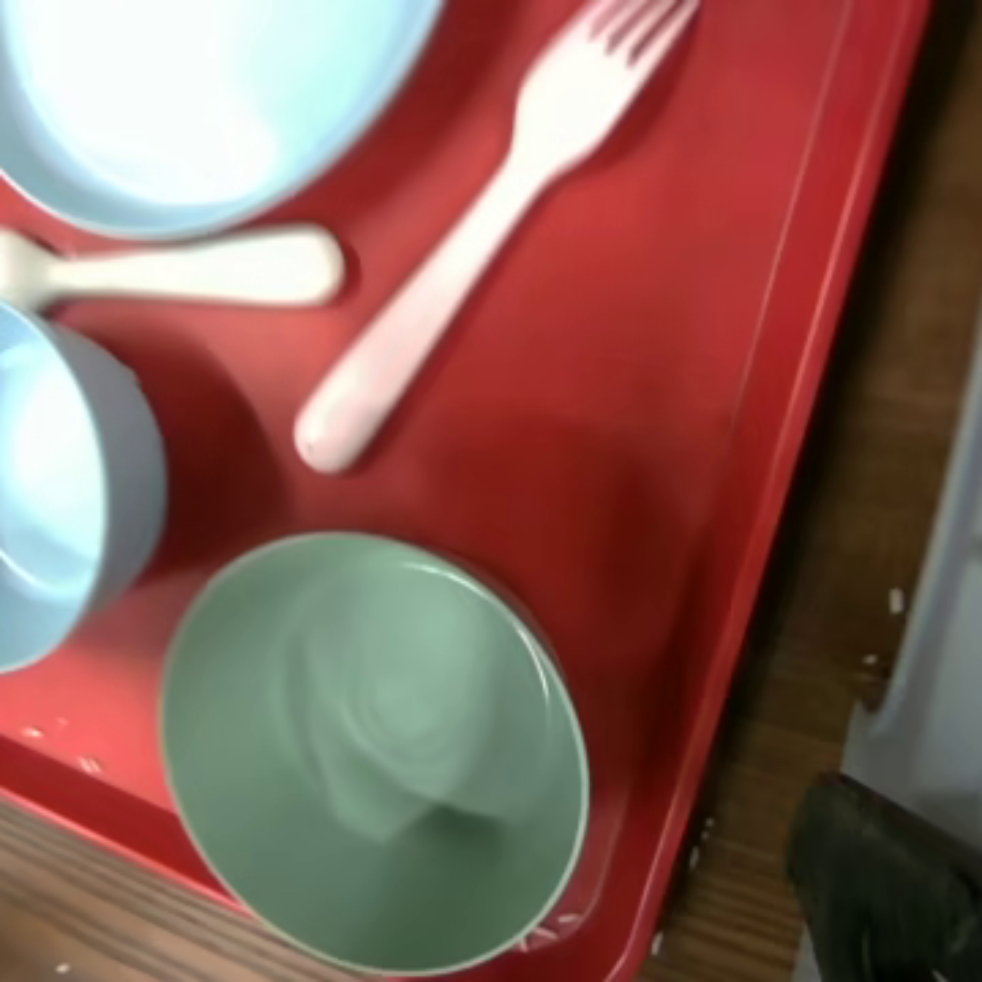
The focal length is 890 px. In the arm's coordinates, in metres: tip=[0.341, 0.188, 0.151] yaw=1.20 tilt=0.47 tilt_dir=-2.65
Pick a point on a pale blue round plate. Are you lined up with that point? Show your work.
Pale blue round plate: pixel (154, 113)
Going straight down, the gripper lands at: (584, 547)
Offset right in the picture ≈ -0.135 m
Offset up in the picture ≈ 0.128 m
Picture right, in the arm's axes = (cos(yaw), sin(yaw)) = (cos(1.20), sin(1.20)) = (0.362, 0.932)
Picture up, in the arm's axes = (-sin(yaw), cos(yaw)) = (-0.932, 0.362)
Move = offset right × picture right + offset up × picture up = -0.135 × (0.362, 0.932) + 0.128 × (-0.932, 0.362) = (-0.168, -0.079) m
Goal = tip + move = (0.341, 0.188) + (-0.168, -0.079) = (0.173, 0.109) m
Distance to move = √((-0.168)² + (-0.079)²) = 0.186 m
Lined up (within 0.02 m)? 0.186 ≥ 0.02, so no
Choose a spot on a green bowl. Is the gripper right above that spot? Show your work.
Green bowl: pixel (377, 762)
Going straight down, the gripper lands at: (584, 547)
Offset right in the picture ≈ -0.059 m
Offset up in the picture ≈ -0.071 m
Picture right, in the arm's axes = (cos(yaw), sin(yaw)) = (cos(1.20), sin(1.20)) = (0.362, 0.932)
Picture up, in the arm's axes = (-sin(yaw), cos(yaw)) = (-0.932, 0.362)
Move = offset right × picture right + offset up × picture up = -0.059 × (0.362, 0.932) + (-0.071) × (-0.932, 0.362) = (0.045, -0.081) m
Goal = tip + move = (0.341, 0.188) + (0.045, -0.081) = (0.386, 0.107) m
Distance to move = √(0.045² + (-0.081)²) = 0.093 m
Lined up (within 0.02 m)? 0.093 ≥ 0.02, so no
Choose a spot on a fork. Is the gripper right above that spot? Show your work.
Fork: pixel (590, 72)
Going straight down, the gripper lands at: (584, 547)
Offset right in the picture ≈ -0.001 m
Offset up in the picture ≈ 0.121 m
Picture right, in the arm's axes = (cos(yaw), sin(yaw)) = (cos(1.20), sin(1.20)) = (0.362, 0.932)
Picture up, in the arm's axes = (-sin(yaw), cos(yaw)) = (-0.932, 0.362)
Move = offset right × picture right + offset up × picture up = -0.001 × (0.362, 0.932) + 0.121 × (-0.932, 0.362) = (-0.113, 0.043) m
Goal = tip + move = (0.341, 0.188) + (-0.113, 0.043) = (0.228, 0.231) m
Distance to move = √((-0.113)² + 0.043²) = 0.121 m
Lined up (within 0.02 m)? 0.121 ≥ 0.02, so no
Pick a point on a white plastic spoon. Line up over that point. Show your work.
White plastic spoon: pixel (276, 268)
Going straight down, the gripper lands at: (584, 547)
Offset right in the picture ≈ -0.090 m
Offset up in the picture ≈ 0.078 m
Picture right, in the arm's axes = (cos(yaw), sin(yaw)) = (cos(1.20), sin(1.20)) = (0.362, 0.932)
Picture up, in the arm's axes = (-sin(yaw), cos(yaw)) = (-0.932, 0.362)
Move = offset right × picture right + offset up × picture up = -0.090 × (0.362, 0.932) + 0.078 × (-0.932, 0.362) = (-0.105, -0.056) m
Goal = tip + move = (0.341, 0.188) + (-0.105, -0.056) = (0.236, 0.132) m
Distance to move = √((-0.105)² + (-0.056)²) = 0.119 m
Lined up before the move (within 0.02 m)? 0.119 ≥ 0.02, so no
